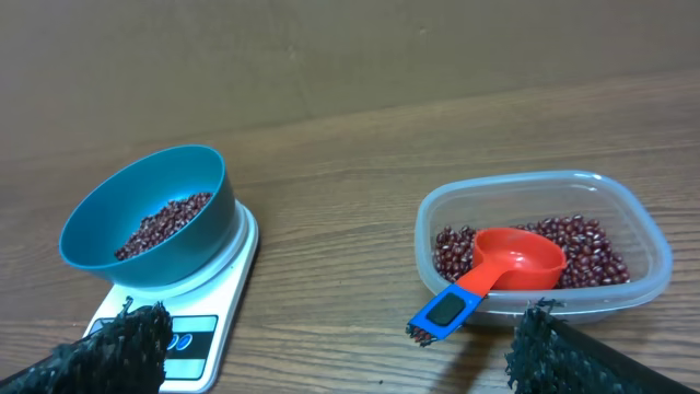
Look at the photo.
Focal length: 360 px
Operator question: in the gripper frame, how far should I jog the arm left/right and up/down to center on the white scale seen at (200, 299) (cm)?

To center the white scale seen at (200, 299) on the tool axis, the gripper moves 14.4 centimeters left and 16.4 centimeters down.

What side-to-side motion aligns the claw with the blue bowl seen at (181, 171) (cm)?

It's 19.9 centimeters left.

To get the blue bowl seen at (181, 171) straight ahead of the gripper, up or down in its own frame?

In the tool frame, the vertical direction toward the blue bowl seen at (181, 171) is down.

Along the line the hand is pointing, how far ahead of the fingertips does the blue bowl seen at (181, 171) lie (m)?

Roughly 0.320 meters ahead of the tips.

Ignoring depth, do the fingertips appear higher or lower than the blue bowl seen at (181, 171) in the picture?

The fingertips are lower in the picture.

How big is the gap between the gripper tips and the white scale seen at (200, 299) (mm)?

Around 294 millimeters to the white scale seen at (200, 299).

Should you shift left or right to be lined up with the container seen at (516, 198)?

From what I can see, right.

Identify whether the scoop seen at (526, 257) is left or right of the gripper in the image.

Easy: right.

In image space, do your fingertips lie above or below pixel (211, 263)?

In the picture, the fingertips are below pixel (211, 263).

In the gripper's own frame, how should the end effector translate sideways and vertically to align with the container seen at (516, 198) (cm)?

To line the gripper up with the container seen at (516, 198) in its own frame, it should move 14.4 centimeters right and 5.8 centimeters down.

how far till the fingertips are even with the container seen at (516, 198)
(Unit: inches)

Close to 8.0 inches.

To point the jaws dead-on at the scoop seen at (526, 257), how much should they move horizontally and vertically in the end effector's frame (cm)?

To line the gripper up with the scoop seen at (526, 257) in its own frame, it should move 14.5 centimeters right and 9.5 centimeters down.

